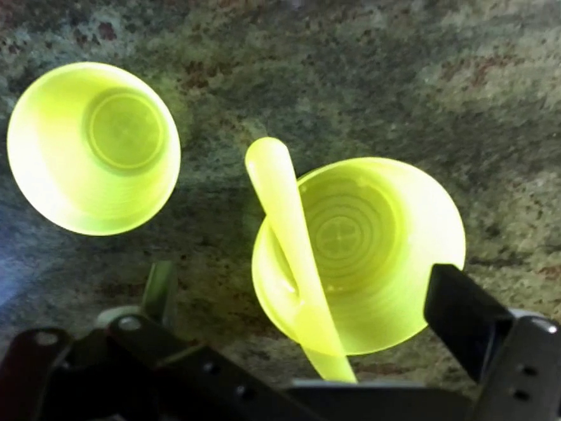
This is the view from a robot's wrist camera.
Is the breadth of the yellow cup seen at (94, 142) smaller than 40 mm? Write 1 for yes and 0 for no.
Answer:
0
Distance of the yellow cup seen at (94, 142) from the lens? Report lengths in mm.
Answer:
around 288 mm
